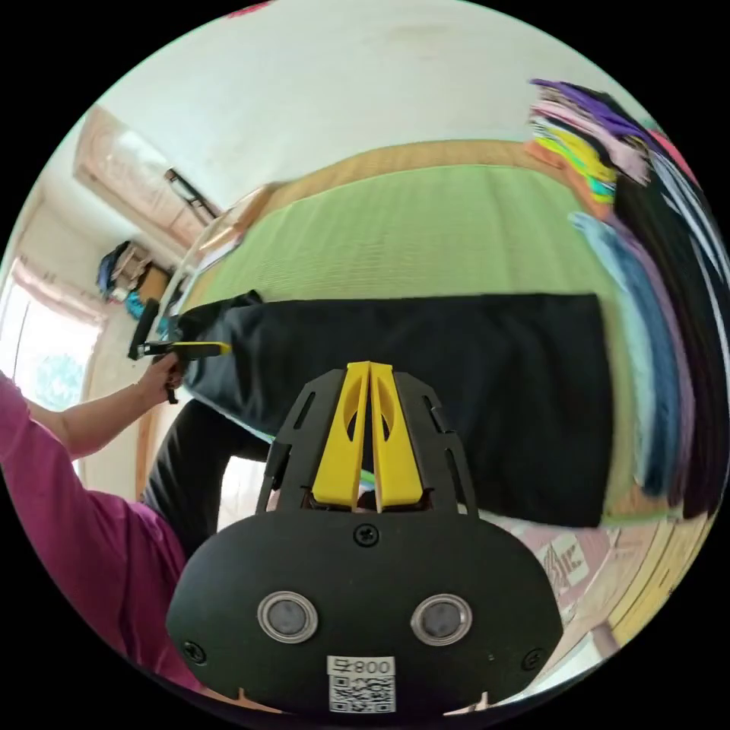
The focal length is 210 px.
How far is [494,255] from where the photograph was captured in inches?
12.12

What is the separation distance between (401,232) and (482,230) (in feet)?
0.561

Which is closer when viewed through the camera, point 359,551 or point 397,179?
point 359,551

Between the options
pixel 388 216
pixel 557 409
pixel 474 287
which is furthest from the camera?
pixel 388 216

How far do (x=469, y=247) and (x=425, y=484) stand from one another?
41.5 cm

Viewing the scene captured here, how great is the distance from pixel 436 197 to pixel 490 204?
0.136 m

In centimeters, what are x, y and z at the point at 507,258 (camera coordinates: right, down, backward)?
(24.4, -20.0, -29.7)

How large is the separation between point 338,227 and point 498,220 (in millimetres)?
390

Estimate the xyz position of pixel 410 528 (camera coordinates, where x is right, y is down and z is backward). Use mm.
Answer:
(11, 40, -46)

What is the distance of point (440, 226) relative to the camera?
0.370m

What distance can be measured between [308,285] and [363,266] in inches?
5.35

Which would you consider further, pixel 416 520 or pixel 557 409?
pixel 557 409

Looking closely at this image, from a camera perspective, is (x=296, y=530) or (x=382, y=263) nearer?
(x=296, y=530)

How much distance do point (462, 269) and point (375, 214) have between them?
29.9 cm

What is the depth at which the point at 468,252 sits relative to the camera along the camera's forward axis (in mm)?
329

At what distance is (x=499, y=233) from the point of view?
31.6 centimetres

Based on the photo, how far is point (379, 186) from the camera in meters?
0.504

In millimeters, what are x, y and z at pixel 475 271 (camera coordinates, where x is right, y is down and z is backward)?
(182, -172, -314)

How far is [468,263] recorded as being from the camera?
1.059 feet

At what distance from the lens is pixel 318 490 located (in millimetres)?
61

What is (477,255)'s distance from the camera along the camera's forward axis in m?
0.321

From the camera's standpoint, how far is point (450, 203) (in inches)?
15.11

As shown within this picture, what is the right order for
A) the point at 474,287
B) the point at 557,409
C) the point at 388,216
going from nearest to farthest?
1. the point at 557,409
2. the point at 474,287
3. the point at 388,216
